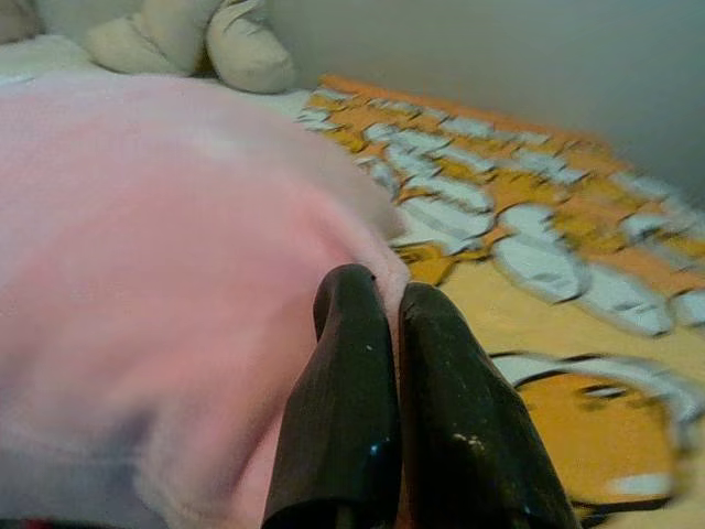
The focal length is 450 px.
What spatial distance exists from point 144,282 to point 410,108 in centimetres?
113.1

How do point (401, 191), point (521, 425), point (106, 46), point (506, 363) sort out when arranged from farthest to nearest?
point (106, 46), point (401, 191), point (506, 363), point (521, 425)

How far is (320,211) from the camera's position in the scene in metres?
0.129

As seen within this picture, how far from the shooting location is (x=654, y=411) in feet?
1.160

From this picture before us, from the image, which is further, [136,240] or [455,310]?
[136,240]

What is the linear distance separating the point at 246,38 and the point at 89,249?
1.062m

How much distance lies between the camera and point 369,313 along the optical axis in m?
0.077

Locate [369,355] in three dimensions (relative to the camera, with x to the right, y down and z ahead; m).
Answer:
(0.003, 0.013, 0.066)

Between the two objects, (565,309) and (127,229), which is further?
(565,309)

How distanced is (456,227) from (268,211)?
494 millimetres

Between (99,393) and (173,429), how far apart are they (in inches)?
0.86

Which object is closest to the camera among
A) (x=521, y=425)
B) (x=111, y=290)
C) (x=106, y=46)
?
(x=521, y=425)

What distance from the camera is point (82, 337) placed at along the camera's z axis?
107 mm

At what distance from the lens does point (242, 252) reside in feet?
0.403

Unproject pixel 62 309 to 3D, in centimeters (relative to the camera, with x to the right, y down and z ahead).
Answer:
(-7.1, 1.1, 11.1)

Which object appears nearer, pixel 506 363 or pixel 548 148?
pixel 506 363

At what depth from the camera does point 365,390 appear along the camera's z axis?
0.198ft

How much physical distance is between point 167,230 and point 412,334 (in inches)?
3.22

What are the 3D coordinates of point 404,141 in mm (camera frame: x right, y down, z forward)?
(105, -241, 897)

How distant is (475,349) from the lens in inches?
2.80

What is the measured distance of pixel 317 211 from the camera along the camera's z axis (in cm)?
12.9

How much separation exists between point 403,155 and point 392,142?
0.072 meters

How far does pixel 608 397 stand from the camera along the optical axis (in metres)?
0.359
